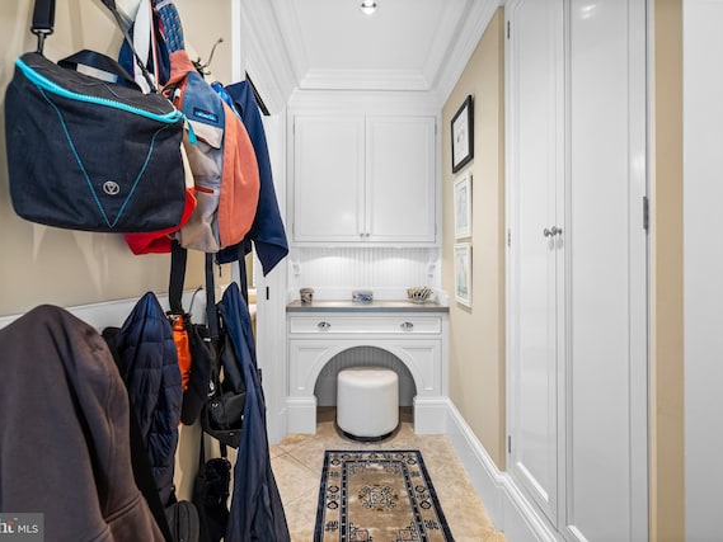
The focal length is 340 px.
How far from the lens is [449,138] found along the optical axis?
258cm

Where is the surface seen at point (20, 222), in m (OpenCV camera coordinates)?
(-0.55, -0.08, 0.56)

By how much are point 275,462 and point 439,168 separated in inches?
97.3

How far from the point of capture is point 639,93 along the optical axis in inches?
34.8

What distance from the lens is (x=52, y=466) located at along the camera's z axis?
441 millimetres

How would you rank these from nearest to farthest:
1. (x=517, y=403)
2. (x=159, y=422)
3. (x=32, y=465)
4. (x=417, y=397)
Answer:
(x=32, y=465) < (x=159, y=422) < (x=517, y=403) < (x=417, y=397)

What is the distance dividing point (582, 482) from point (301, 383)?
6.24ft

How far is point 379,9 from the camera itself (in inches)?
79.3

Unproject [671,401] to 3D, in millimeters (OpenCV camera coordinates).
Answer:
(766, 324, 845)

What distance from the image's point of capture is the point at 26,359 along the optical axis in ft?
1.49

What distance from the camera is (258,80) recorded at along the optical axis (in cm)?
219

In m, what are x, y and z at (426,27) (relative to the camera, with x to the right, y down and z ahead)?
(0.41, -1.54, 2.16)

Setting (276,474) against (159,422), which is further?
(276,474)

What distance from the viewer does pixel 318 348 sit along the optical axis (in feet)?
8.64

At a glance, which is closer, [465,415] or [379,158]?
[465,415]

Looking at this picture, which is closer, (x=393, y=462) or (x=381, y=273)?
(x=393, y=462)

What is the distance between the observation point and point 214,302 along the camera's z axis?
0.93 meters

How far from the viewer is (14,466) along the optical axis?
421mm

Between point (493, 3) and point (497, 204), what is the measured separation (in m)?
1.01

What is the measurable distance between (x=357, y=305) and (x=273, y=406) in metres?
0.95

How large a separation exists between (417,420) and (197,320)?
82.4 inches

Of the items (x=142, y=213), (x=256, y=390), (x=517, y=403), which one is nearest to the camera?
(x=142, y=213)

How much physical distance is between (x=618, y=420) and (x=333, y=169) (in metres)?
2.41
